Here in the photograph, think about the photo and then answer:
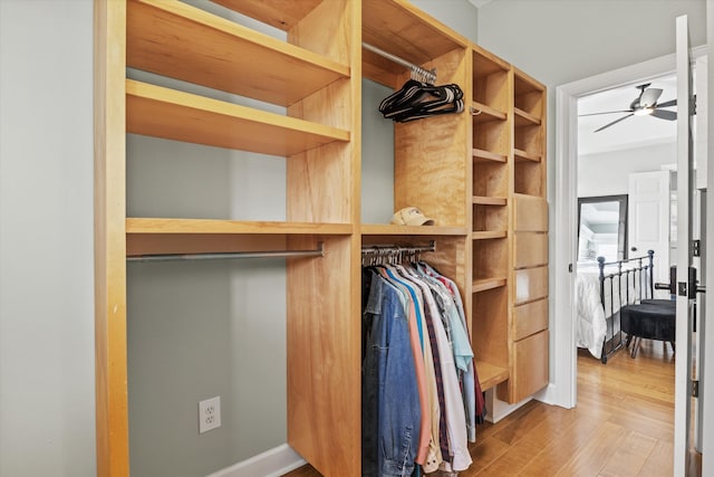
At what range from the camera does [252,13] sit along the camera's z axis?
1616 millimetres

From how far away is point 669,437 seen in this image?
2125 millimetres

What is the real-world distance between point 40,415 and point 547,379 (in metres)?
2.70

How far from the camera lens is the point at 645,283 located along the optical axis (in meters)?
4.83

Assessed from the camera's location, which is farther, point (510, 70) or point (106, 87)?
point (510, 70)

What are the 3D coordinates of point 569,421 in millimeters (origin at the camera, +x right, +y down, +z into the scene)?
(1310, 1127, 2346)

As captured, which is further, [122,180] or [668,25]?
[668,25]

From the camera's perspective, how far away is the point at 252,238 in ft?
5.51

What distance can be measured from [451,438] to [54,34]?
79.4 inches

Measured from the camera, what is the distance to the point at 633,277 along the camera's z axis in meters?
4.38

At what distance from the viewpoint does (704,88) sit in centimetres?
164

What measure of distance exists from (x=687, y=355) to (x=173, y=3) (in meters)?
2.22

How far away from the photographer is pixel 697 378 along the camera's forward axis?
177 cm

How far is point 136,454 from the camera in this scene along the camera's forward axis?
1408mm

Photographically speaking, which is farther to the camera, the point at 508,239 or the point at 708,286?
the point at 508,239

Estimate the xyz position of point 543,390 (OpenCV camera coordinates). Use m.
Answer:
(1.29, 1.05, 2.63)

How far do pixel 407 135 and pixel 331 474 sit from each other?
1.73 meters

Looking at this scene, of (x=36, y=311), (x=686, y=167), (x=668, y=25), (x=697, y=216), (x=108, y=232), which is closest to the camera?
(x=108, y=232)

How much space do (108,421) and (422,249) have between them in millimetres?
1506

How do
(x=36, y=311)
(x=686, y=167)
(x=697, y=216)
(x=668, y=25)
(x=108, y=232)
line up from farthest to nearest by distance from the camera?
1. (x=668, y=25)
2. (x=697, y=216)
3. (x=686, y=167)
4. (x=36, y=311)
5. (x=108, y=232)

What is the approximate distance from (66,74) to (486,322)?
233 cm

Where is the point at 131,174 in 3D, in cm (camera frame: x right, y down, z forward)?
(-82, -23, 138)

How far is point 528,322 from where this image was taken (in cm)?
237
